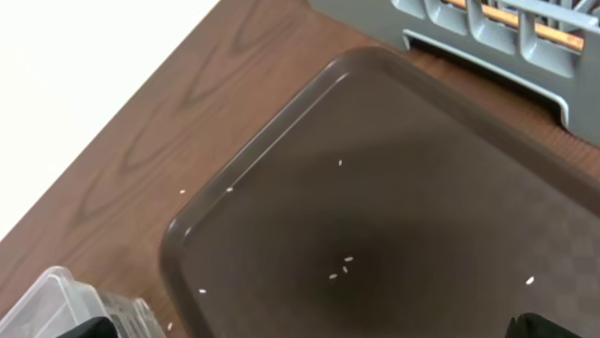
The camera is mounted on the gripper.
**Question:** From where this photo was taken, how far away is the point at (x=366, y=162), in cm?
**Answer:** About 35.4 centimeters

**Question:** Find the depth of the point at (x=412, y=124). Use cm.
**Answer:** About 34.9 centimeters

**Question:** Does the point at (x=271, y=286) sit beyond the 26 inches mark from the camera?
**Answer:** No

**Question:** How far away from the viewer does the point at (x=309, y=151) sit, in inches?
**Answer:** About 15.3 inches

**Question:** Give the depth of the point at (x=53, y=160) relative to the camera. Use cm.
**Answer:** About 56.5 centimeters

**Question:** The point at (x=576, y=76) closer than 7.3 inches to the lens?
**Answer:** No

